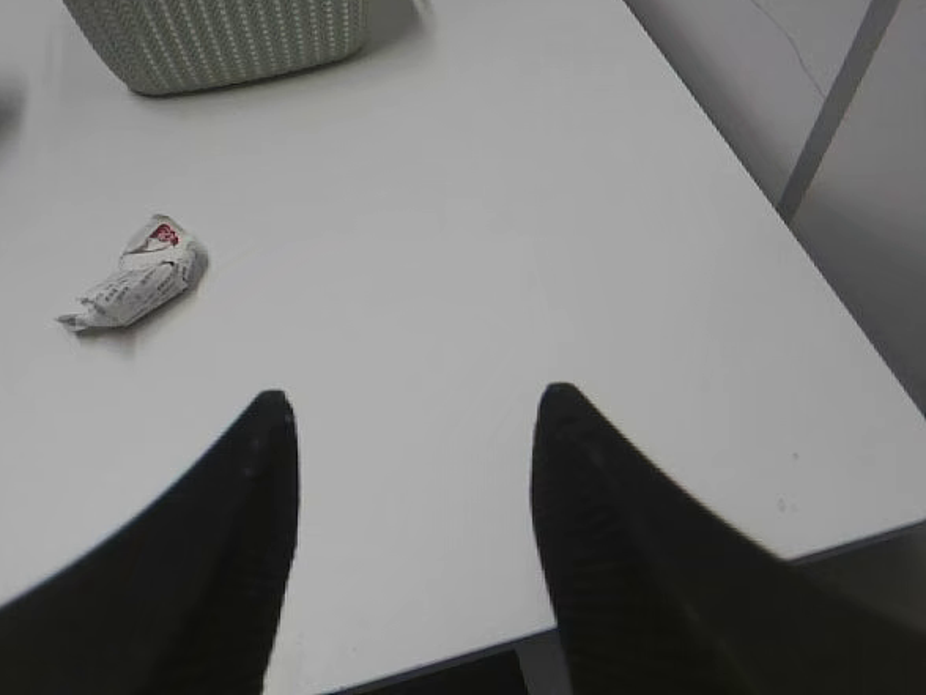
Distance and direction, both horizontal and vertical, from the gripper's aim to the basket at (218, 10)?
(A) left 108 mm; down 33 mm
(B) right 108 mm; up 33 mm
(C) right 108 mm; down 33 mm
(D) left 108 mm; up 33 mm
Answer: D
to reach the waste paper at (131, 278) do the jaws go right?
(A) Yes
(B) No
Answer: B
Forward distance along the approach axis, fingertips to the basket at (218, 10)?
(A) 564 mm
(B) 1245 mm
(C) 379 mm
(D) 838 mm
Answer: C
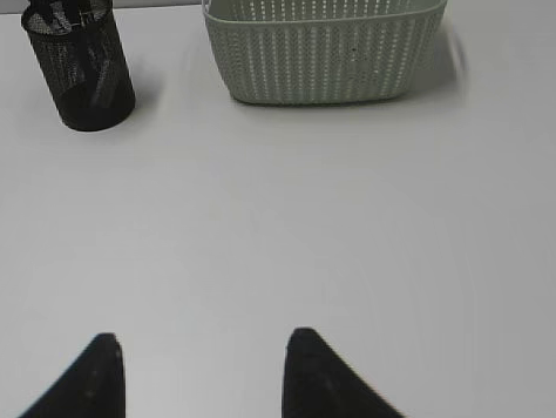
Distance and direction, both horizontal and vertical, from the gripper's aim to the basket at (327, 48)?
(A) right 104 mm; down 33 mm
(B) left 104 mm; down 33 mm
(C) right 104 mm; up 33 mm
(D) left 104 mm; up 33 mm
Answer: C
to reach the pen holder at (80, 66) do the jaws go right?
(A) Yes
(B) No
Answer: B
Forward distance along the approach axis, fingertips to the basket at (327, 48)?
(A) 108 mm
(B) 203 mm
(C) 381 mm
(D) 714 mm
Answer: C
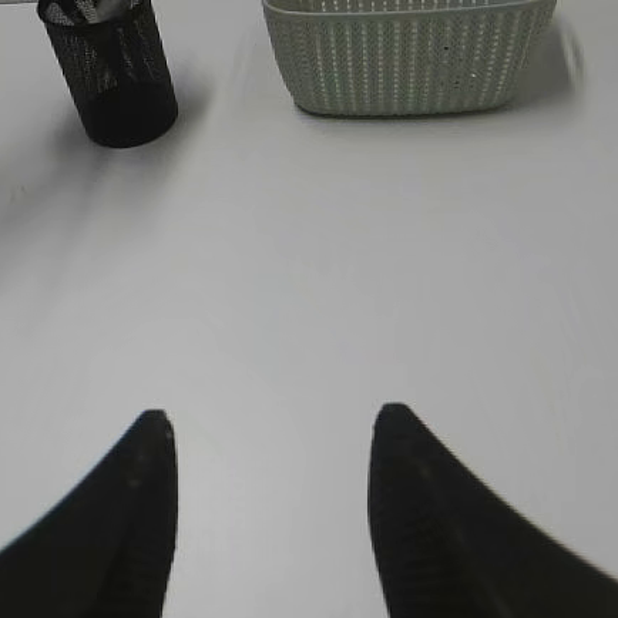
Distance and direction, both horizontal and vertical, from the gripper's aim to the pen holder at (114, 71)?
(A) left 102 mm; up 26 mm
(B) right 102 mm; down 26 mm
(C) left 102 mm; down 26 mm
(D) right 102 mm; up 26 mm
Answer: A
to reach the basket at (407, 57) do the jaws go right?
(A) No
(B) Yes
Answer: B
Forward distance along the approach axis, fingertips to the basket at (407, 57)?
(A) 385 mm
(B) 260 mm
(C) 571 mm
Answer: A
